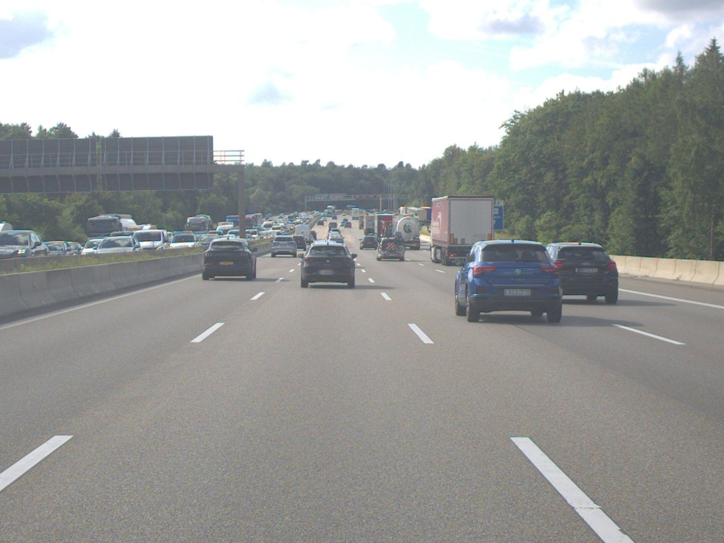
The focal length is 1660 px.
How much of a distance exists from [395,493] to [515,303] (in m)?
19.7

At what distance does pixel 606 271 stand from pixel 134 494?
98.3 ft

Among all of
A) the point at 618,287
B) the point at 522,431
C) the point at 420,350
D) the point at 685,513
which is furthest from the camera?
the point at 618,287

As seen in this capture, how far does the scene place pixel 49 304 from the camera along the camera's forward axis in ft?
115

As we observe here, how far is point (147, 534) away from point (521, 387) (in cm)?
924

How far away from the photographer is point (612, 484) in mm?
10535

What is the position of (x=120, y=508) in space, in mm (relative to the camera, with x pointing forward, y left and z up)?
(9537, 1387, -1351)

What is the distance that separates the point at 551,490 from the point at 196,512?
229 centimetres

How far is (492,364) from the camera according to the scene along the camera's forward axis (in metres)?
20.6

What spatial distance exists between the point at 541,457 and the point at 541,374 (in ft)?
23.6

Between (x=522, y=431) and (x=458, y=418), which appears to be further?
(x=458, y=418)

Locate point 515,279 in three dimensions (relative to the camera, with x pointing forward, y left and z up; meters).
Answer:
(29.57, -2.73, -0.14)

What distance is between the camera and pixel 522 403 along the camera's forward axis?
15632 millimetres

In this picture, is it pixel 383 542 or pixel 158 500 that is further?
pixel 158 500

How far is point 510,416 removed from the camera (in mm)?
14601

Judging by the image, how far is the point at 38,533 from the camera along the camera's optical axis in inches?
342

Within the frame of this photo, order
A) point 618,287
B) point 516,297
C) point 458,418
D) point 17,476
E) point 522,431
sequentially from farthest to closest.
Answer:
point 618,287 > point 516,297 > point 458,418 > point 522,431 > point 17,476

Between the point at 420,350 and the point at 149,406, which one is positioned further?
the point at 420,350

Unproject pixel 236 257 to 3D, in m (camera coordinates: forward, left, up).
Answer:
(60.53, 4.56, 0.49)

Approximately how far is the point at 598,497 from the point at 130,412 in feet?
19.2

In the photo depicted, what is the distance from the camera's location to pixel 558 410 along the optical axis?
593 inches

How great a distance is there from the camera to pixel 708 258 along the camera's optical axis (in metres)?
59.7

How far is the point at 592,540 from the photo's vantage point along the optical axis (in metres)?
8.57
